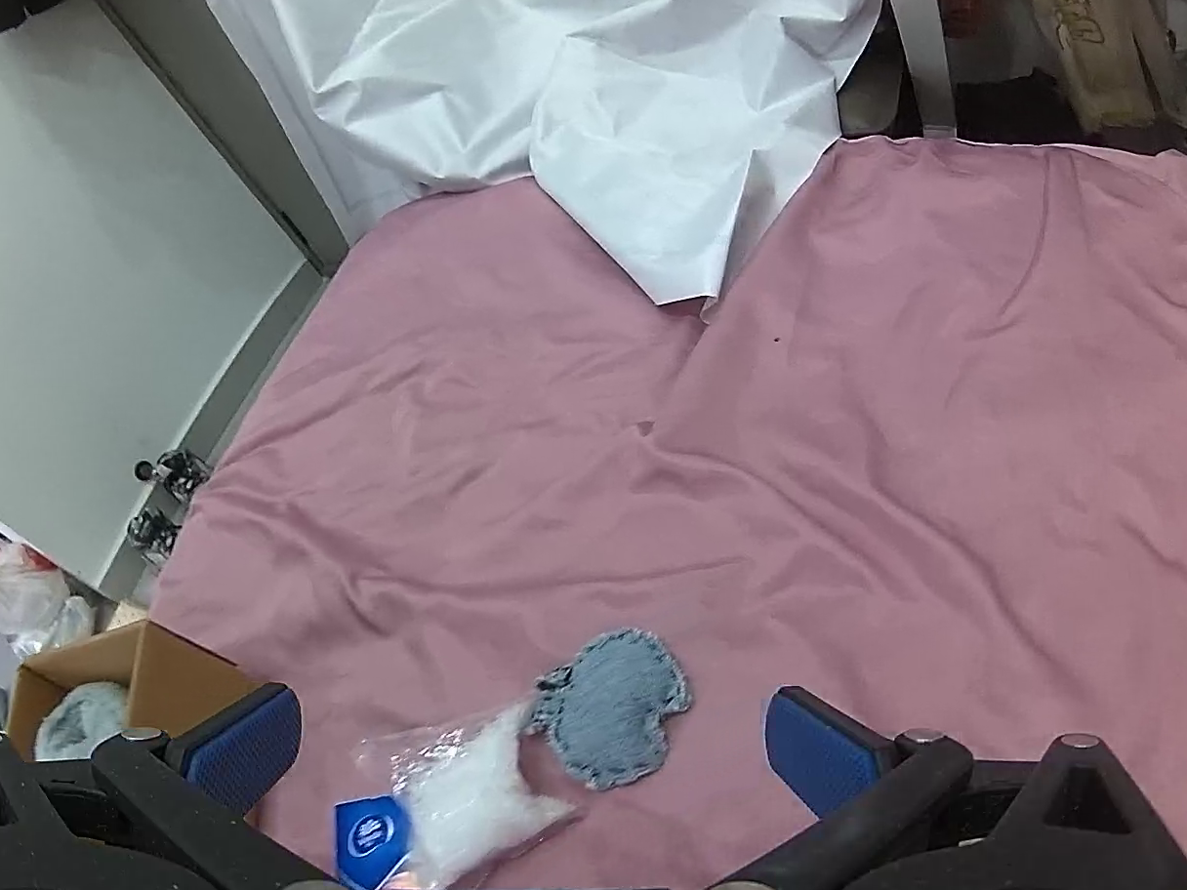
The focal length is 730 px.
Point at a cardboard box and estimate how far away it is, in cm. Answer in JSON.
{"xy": [182, 683], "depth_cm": 33.8}
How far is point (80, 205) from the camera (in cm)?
114.6
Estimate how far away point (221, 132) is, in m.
1.341
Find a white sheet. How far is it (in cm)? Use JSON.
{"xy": [648, 45], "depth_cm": 51.6}
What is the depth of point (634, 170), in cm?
47.6
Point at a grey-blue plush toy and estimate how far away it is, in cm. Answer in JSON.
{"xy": [599, 709], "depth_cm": 27.7}
